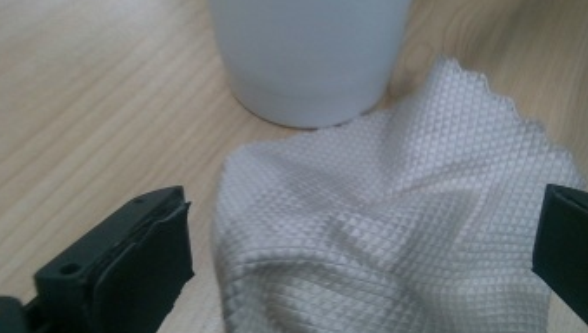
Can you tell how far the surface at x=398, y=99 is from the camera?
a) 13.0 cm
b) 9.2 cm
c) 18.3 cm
c
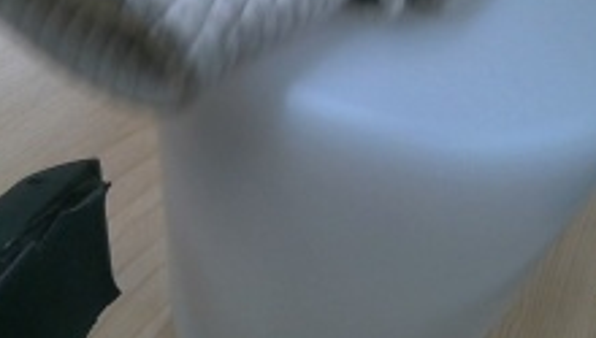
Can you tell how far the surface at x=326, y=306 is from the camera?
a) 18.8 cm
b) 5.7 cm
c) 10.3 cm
c
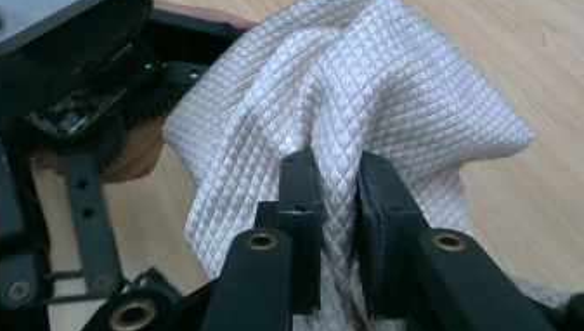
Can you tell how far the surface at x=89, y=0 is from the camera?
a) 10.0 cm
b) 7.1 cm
a
